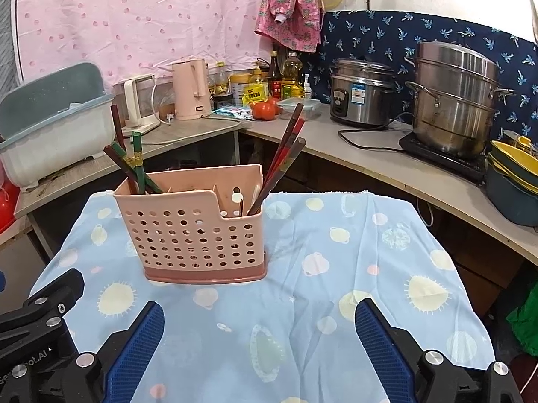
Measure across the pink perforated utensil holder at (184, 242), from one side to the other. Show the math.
Real size ≈ 16.0 cm
Edge pixels: (187, 169), (195, 284)
Size in pixels = √((195 − 187)² + (284 − 169)²) = 115 px
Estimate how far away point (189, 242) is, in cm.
32.8
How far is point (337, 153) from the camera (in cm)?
68.1
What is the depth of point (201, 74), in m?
0.840
